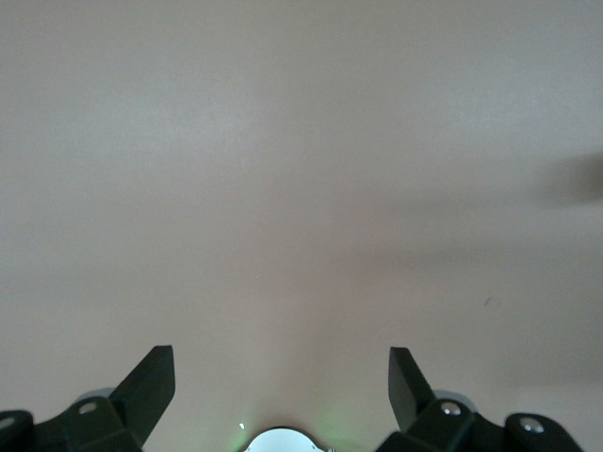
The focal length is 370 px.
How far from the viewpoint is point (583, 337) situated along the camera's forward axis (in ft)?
2.19

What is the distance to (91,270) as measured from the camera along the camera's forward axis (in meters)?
0.65

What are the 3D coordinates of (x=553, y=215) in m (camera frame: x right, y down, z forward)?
(0.427, -0.026, 0.621)

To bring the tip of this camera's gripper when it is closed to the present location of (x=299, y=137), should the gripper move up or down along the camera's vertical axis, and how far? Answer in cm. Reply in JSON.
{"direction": "up", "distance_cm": 21.3}

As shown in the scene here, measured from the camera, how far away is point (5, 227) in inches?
24.92

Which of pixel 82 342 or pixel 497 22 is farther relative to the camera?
pixel 82 342

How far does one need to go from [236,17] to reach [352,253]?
0.42 m

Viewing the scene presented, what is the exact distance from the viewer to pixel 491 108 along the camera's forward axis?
587mm

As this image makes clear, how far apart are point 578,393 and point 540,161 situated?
17.81 inches

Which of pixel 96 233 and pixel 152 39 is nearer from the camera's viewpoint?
pixel 152 39

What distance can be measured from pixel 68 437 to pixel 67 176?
25.15 inches

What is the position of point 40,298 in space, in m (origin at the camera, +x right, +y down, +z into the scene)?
(-0.482, 0.124, 0.659)

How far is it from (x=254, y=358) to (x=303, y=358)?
0.09m

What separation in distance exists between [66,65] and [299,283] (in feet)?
1.71

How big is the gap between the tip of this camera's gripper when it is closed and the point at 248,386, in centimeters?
58.5

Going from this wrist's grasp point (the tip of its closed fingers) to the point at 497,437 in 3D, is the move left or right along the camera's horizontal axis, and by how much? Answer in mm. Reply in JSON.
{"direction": "right", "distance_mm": 64}

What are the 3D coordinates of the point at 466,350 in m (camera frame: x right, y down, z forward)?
(0.301, 0.224, 0.673)

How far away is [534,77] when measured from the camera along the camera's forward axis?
57.7 cm

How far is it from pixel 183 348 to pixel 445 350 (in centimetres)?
48.6

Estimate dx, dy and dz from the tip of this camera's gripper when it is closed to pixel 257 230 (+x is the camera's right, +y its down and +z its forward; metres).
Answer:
(-0.070, -0.062, 0.466)

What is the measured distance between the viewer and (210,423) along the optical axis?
70.8cm

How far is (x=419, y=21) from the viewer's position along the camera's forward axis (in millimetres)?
562

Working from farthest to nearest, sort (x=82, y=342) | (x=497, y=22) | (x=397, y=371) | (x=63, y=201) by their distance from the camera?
(x=82, y=342) > (x=63, y=201) > (x=497, y=22) > (x=397, y=371)

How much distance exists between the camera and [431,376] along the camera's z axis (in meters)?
0.68

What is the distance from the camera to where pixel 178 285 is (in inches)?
25.67

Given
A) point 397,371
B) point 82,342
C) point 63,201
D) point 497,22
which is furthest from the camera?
point 82,342

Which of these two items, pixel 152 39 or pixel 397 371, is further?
pixel 152 39
